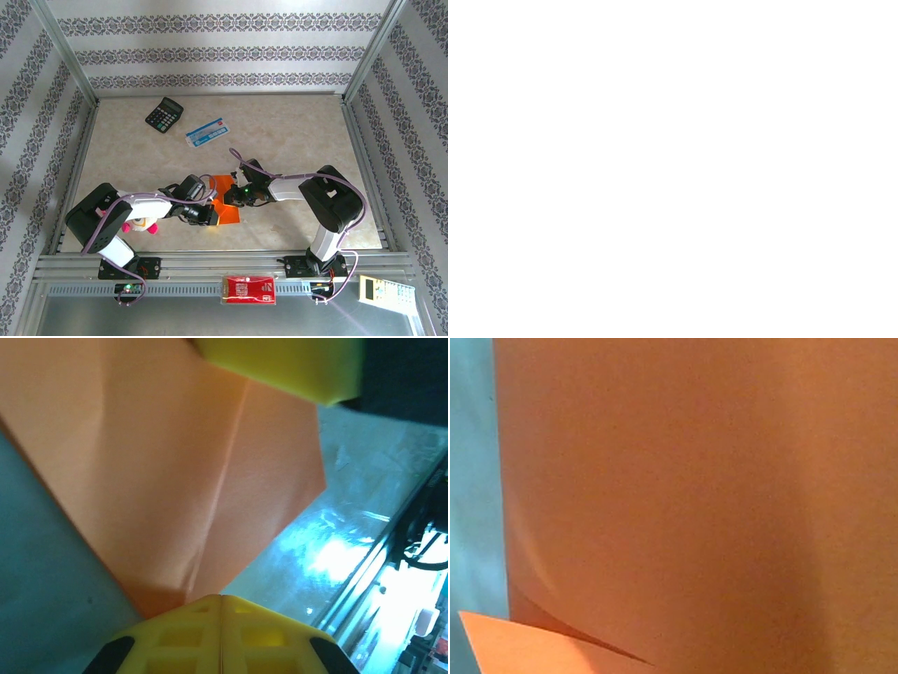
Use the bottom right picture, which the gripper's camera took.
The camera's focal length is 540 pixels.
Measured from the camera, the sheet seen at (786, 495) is 0.06 m away.
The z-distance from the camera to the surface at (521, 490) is 0.10 m.
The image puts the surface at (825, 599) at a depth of 0.06 m.
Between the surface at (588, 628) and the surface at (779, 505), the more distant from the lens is the surface at (588, 628).
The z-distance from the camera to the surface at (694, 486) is 0.07 m.
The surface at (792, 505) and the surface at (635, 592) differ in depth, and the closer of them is the surface at (792, 505).
